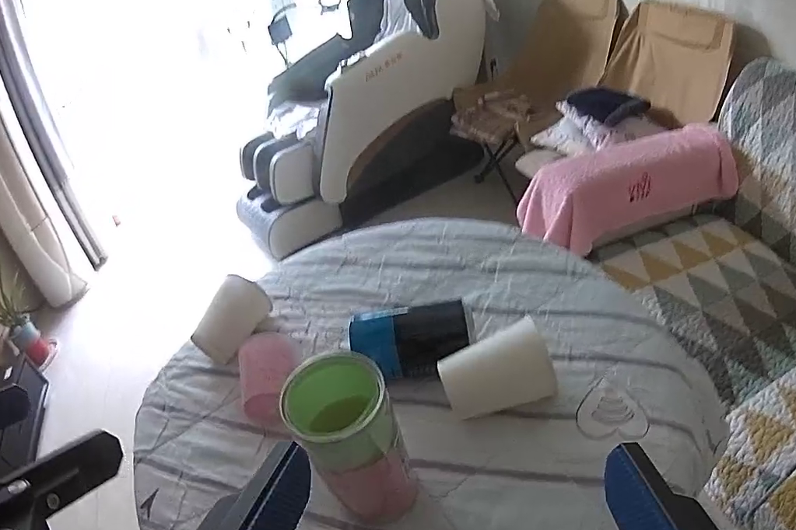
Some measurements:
If air were blown at the pink cup at (266, 373) from the photo's middle outward, which way would the pink cup at (266, 373) be pushed, right or left?
Options: left | right
left
Which half of the photo, right or left, would you crop off to keep the pink cup at (266, 373)?
Options: left | right
right
If pixel rows were numbered from the bottom of the photo upward, which of the massage chair at (377, 106) or the white cup at (499, 377) would sit on a lower-numbered row?
Options: the white cup | the massage chair
the white cup
Would cropping away the left half of this picture keep the part of the pink towel at (626, 183) in view?
Options: no | yes
yes
